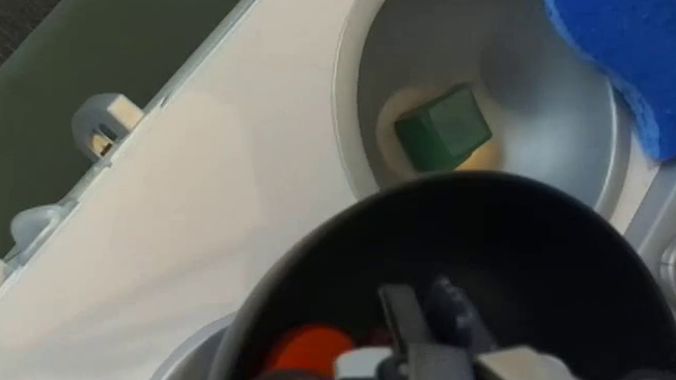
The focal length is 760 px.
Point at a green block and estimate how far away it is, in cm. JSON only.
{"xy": [442, 126], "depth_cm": 37.7}
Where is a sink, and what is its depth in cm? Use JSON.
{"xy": [543, 103], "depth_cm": 39.2}
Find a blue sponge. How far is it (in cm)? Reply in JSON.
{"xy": [642, 30], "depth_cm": 35.4}
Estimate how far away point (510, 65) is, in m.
0.392
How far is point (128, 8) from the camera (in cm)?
70.5
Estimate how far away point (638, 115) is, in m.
0.370
